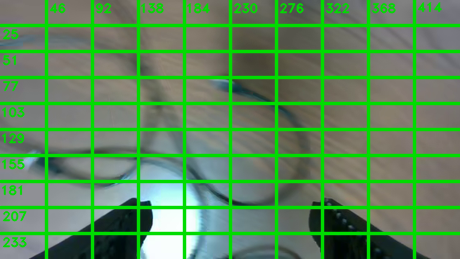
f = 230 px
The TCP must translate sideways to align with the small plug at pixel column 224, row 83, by 8 mm left.
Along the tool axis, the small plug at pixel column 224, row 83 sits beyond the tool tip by 203 mm.
